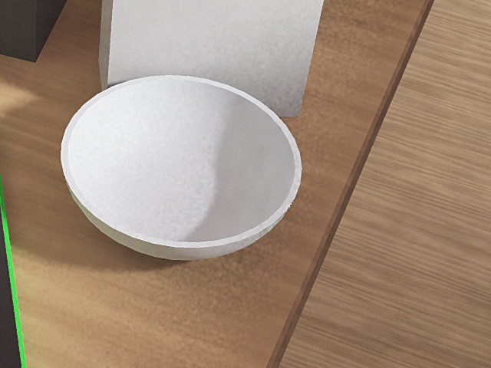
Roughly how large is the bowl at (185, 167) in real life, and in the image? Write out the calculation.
True span: about 10.4 cm
Edges: (61, 161), (301, 173)
Span in pixels = sqrt((301 - 61)^2 + (173 - 161)^2) = 240 px
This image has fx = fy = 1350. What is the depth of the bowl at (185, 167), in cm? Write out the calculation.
Distance = focal length * true span / span in pixels = 1350 * 10.4 / 240 = 58.5 cm
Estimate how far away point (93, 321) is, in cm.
56.0
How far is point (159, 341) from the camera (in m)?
0.557
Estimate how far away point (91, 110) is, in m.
0.605
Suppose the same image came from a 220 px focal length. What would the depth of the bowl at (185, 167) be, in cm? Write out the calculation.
Distance = focal length * true span / span in pixels = 220 * 10.4 / 240 = 9.5 cm
